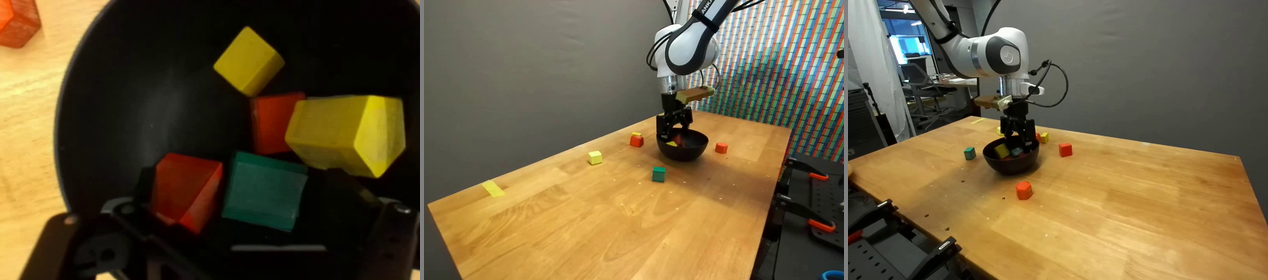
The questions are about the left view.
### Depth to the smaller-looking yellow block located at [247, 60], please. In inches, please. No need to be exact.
The smaller-looking yellow block located at [247, 60] sits about 7 inches away.

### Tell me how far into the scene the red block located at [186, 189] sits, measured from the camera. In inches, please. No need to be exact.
Roughly 6 inches.

